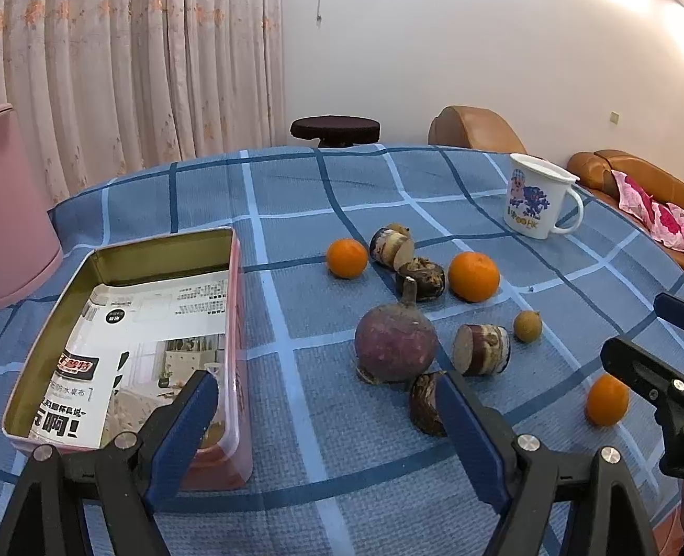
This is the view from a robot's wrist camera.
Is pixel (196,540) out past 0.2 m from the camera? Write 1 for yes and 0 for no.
0
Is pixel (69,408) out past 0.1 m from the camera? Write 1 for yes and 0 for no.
1
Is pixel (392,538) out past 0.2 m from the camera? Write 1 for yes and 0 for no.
0
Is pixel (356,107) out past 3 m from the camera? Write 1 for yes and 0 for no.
0
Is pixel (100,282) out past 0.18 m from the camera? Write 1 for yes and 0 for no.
1
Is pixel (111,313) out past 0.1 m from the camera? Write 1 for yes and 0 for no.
1
